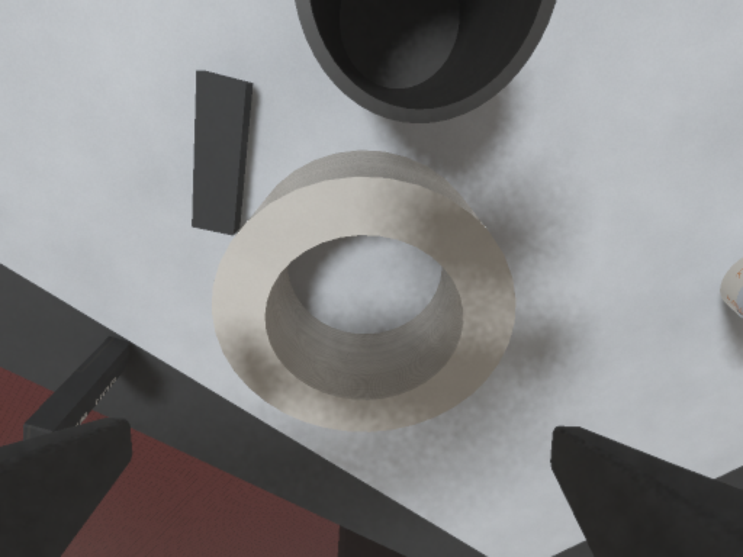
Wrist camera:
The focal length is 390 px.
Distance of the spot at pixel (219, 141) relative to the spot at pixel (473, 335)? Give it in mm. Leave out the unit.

126

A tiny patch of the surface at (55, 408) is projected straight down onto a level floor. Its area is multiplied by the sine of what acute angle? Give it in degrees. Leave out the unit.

0

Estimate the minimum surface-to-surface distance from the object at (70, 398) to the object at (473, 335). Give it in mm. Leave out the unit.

78

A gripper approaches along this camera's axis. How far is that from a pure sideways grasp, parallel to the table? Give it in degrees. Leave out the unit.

62

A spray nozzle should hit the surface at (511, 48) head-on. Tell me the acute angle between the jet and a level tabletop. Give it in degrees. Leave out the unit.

1

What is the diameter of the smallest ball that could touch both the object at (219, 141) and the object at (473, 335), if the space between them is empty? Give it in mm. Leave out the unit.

5

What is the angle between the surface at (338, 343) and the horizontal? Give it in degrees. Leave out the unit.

90

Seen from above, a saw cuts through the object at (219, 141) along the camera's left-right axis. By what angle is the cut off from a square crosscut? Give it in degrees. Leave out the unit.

15

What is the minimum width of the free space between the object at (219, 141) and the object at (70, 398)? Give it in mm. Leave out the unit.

88

